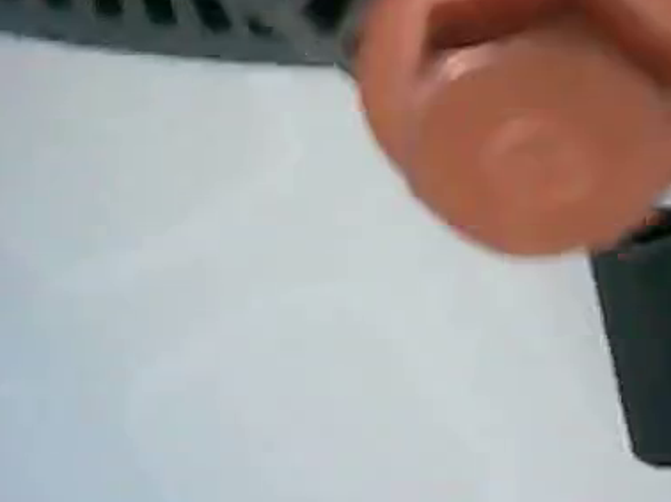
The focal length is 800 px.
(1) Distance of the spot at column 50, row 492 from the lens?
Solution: Maybe 22.8 centimetres.
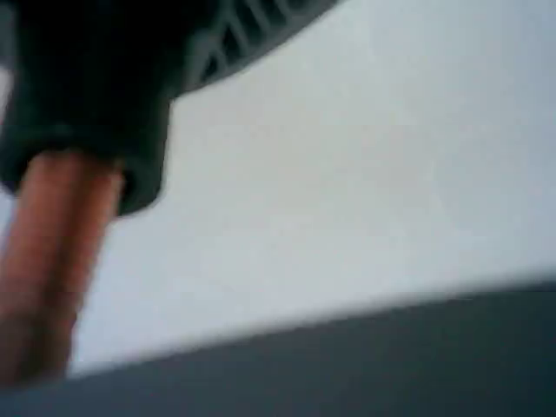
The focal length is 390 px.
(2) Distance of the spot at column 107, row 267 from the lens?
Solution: Maybe 27.9 centimetres.
